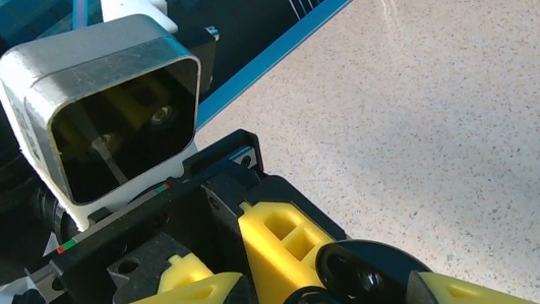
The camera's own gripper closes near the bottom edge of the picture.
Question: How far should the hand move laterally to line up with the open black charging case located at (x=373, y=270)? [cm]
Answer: right: 1.2 centimetres

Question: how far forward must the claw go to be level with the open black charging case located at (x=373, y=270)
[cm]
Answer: approximately 0.7 centimetres

